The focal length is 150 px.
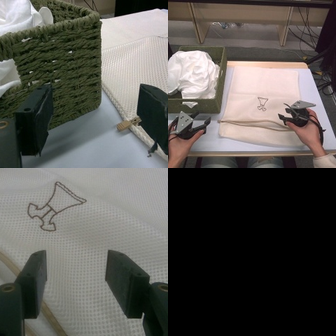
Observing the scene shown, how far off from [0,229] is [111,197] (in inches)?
6.75

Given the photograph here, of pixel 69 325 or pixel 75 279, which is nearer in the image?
pixel 69 325

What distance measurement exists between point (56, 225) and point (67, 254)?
1.67 inches

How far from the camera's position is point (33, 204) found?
0.201 metres

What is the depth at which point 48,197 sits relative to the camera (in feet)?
0.677

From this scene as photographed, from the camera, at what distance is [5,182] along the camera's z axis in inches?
8.94

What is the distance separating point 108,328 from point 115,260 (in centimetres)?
8.4

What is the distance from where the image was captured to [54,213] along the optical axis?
0.199m

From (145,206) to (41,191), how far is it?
155 millimetres

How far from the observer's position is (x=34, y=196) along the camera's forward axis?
0.204 meters

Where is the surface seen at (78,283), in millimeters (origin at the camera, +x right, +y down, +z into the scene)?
(-7, 34, 165)

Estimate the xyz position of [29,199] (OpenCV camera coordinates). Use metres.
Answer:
(-0.076, -0.073, 0.201)

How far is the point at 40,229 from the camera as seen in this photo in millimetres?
191

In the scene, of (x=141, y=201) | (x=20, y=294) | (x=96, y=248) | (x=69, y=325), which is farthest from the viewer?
(x=141, y=201)

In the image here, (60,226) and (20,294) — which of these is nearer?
(20,294)

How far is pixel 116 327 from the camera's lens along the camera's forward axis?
14.7 cm

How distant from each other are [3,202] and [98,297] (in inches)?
6.71

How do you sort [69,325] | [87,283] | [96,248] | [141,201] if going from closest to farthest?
[69,325] → [87,283] → [96,248] → [141,201]

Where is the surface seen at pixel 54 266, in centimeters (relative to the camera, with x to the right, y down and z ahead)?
(-3.4, 1.6, 17.0)

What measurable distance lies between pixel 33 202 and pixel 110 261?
0.149 m

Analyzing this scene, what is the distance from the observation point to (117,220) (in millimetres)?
191

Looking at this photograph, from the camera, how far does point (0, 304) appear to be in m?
0.055

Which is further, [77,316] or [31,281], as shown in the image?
[77,316]
